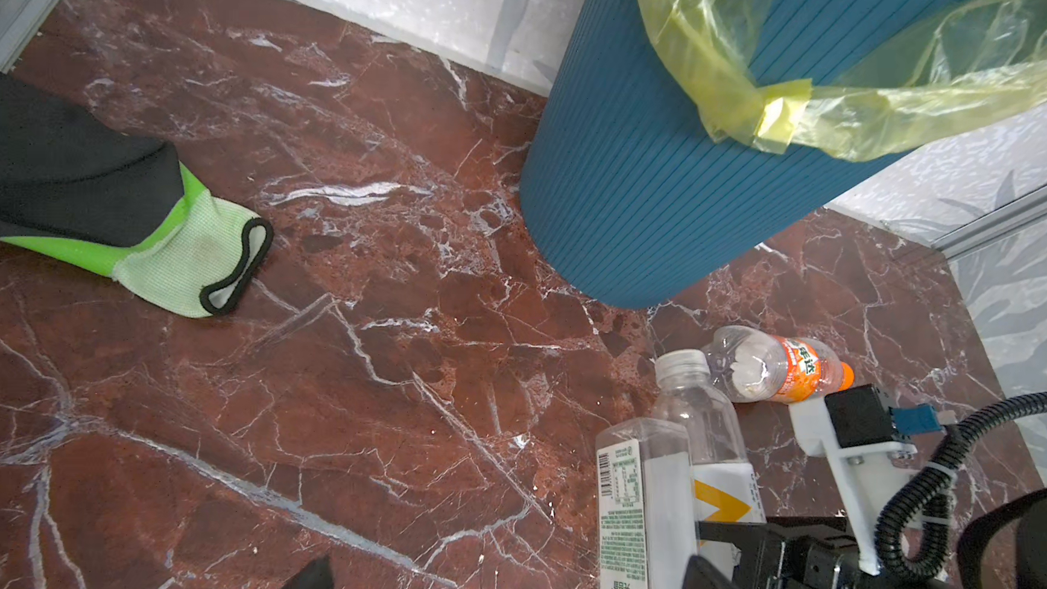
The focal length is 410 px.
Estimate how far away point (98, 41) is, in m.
0.298
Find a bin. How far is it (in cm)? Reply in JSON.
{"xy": [632, 198], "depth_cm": 27.3}
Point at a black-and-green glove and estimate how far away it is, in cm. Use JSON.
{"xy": [56, 178], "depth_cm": 24.3}
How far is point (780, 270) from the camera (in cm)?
48.9
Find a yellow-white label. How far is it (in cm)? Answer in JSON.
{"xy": [727, 493], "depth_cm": 27.3}
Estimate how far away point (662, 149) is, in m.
0.239
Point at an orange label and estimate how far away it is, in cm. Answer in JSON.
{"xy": [800, 372], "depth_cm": 34.9}
